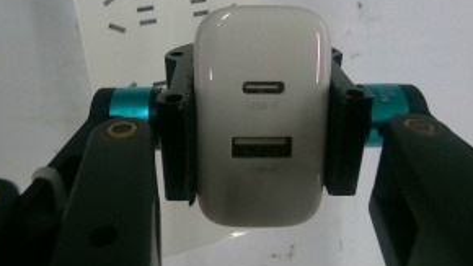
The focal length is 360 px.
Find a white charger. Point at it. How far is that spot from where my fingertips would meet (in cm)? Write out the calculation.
Where the fingertips would meet: pixel (249, 113), depth ≈ 11.2 cm
White charger: pixel (263, 48), depth ≈ 9.1 cm
Forward = object depth - fingertip depth = 9.1 - 11.2 = -2.1 cm
Right of the fingertips ≈ 0.2 cm
Down from the fingertips ≈ -1.8 cm
Distance = √(forward² + right² + down²) = √((-2.1)² + 0.2² + (-1.8)²) = 2.8 cm
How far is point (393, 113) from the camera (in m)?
0.086
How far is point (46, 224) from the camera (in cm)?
6.0
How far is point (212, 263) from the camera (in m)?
0.188
